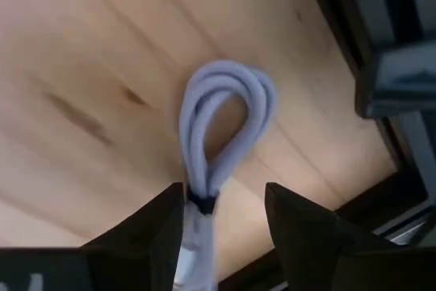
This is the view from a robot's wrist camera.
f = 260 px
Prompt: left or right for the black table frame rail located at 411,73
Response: right

